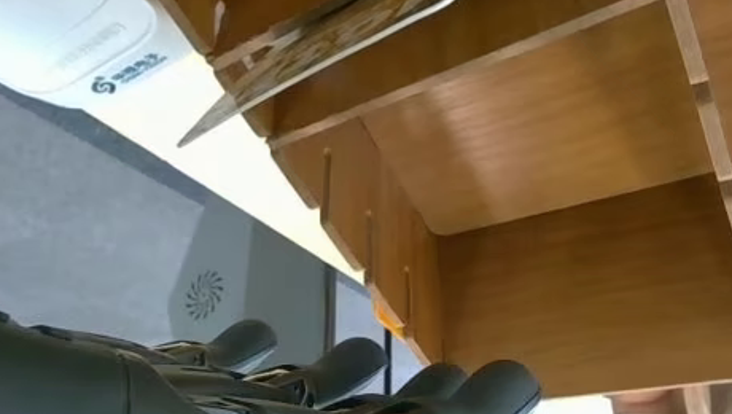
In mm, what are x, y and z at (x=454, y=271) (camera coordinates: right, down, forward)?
(32, 23, 249)

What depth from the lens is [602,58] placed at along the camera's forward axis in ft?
0.643

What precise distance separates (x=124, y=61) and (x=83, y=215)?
76.46 inches

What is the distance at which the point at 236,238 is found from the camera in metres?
1.210

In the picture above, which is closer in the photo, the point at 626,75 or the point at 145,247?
the point at 626,75

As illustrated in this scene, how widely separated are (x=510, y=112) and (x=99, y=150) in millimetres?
1683

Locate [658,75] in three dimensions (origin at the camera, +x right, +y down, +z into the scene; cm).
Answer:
(8.2, -3.7, 19.8)

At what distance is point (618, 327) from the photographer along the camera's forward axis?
211 mm

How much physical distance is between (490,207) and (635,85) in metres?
0.064

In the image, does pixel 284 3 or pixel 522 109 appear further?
pixel 522 109

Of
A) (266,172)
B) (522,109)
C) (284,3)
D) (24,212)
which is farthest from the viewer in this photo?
(24,212)

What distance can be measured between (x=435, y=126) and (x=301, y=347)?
1095mm

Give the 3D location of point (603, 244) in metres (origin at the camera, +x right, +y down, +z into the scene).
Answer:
(0.077, 0.012, 0.225)

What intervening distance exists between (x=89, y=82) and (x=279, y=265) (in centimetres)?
101.3

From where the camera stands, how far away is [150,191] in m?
1.916

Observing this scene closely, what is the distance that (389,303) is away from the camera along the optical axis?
0.698 ft

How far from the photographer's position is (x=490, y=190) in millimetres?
238

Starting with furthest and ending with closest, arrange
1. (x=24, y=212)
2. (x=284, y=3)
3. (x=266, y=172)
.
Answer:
(x=24, y=212) → (x=266, y=172) → (x=284, y=3)

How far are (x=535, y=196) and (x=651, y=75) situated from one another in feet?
0.185

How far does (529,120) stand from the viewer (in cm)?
21.5

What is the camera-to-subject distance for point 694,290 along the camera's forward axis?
0.670 feet

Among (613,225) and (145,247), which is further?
(145,247)

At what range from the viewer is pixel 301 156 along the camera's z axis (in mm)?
188
